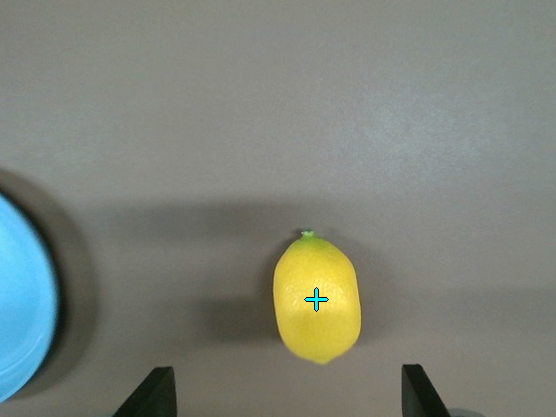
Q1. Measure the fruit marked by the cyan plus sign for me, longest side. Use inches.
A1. approx. 3.8 in

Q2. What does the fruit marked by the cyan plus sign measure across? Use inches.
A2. approx. 2.3 in

